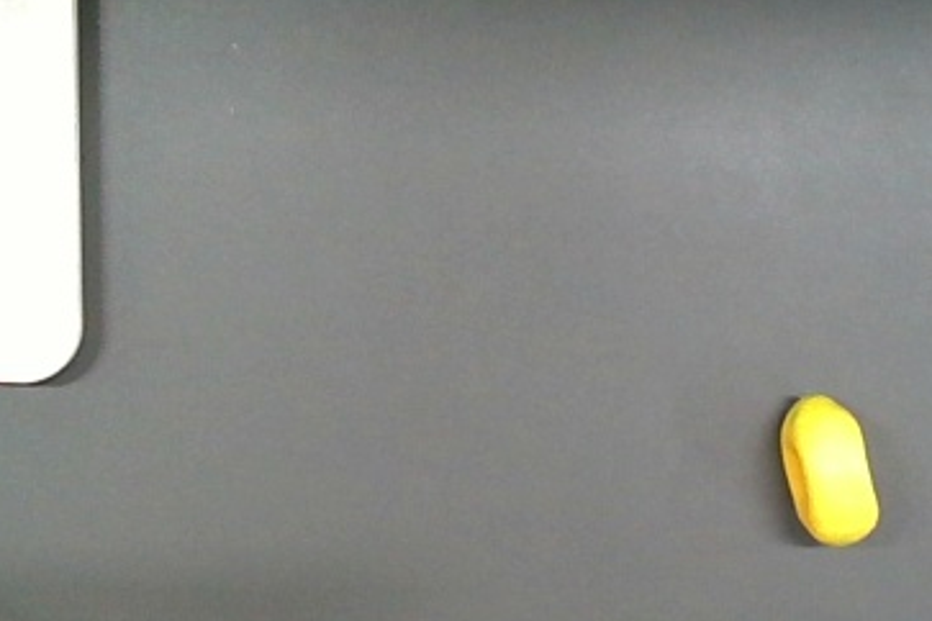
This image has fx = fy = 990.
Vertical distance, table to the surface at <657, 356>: 0.00 m
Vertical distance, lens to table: 0.57 m
